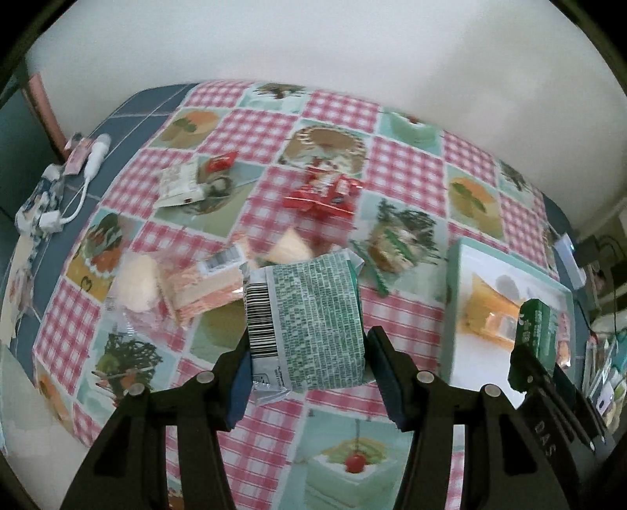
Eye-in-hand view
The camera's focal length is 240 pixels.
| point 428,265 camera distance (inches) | 10 |
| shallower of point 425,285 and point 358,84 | point 425,285 |
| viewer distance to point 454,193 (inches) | 12 |
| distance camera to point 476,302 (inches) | 8 |
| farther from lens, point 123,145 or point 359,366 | point 123,145 |
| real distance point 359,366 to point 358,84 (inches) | 19 |
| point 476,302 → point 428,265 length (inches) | 3 |
